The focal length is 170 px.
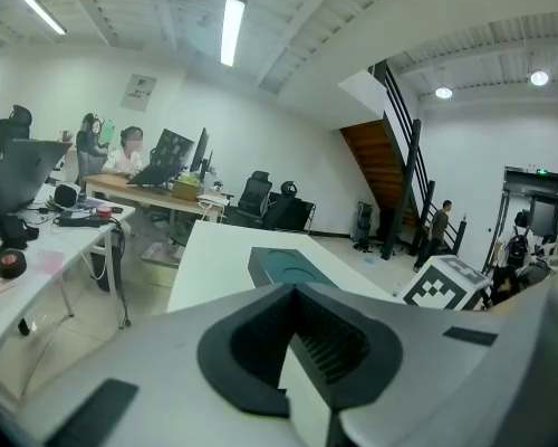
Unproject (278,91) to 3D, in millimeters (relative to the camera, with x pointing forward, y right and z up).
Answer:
(3105, -72, 2970)

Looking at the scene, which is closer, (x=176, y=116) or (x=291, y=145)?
(x=176, y=116)

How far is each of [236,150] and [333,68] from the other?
2.35 m

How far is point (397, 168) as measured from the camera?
3.43 m

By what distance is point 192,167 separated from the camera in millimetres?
1353

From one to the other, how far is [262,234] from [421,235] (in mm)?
5781

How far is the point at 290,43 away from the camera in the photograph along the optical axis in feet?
5.52

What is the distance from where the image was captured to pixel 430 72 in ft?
10.45

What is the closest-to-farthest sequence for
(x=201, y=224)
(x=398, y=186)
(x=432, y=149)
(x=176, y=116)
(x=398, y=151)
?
(x=201, y=224), (x=176, y=116), (x=398, y=151), (x=398, y=186), (x=432, y=149)

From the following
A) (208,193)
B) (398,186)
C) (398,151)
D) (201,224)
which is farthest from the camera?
(398,186)

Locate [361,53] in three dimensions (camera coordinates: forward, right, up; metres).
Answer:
(1.208, 0.920, 1.948)

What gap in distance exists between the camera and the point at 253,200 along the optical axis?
3.09 m

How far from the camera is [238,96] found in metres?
2.88

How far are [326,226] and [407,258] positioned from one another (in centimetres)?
273.5

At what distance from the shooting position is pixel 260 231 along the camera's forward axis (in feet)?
2.98

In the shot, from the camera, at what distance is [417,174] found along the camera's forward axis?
3660mm

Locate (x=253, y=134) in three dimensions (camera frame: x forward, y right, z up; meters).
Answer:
(3.281, -0.570, 1.881)

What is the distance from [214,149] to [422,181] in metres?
5.56

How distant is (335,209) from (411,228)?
10.028 feet

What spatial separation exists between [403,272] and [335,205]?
99.25 inches

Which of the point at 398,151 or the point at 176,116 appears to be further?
the point at 398,151

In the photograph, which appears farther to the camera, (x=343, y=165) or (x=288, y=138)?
(x=343, y=165)

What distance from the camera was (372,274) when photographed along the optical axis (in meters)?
3.03
